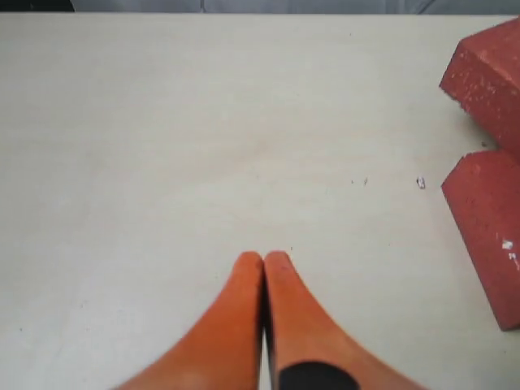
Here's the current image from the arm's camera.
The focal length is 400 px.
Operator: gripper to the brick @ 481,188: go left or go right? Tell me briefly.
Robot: From what I can see, right.
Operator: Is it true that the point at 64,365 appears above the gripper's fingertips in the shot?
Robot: No.
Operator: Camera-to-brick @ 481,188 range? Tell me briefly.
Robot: About 11.1 inches.
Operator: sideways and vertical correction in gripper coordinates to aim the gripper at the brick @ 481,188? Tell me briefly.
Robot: Move 6.0 inches right and 1.4 inches down.
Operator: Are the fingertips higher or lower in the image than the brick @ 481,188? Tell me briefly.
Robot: In the image, the fingertips appear lower than the brick @ 481,188.
